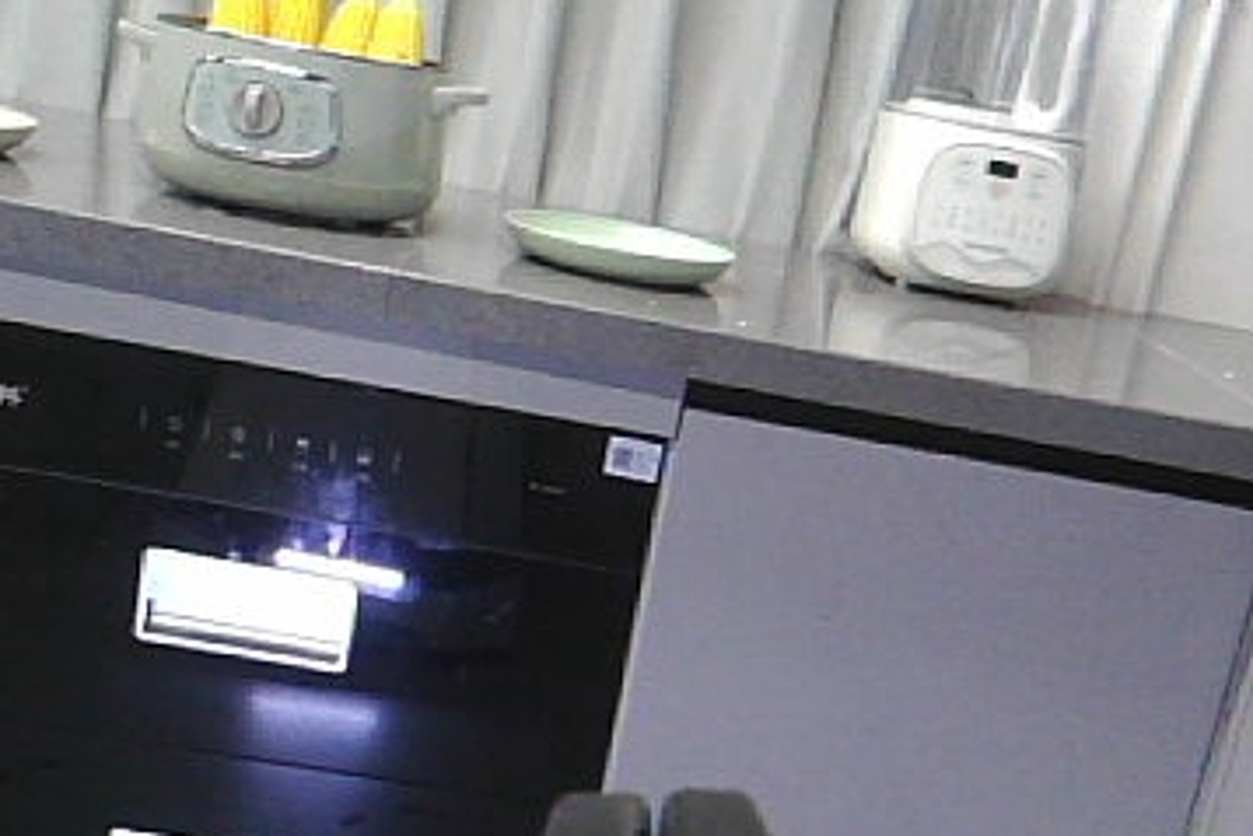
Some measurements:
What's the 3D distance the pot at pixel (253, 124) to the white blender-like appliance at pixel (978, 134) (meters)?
~0.70 m
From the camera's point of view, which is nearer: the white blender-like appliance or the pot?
The pot
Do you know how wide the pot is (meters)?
~0.13 m
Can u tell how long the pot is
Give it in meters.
~0.24 m
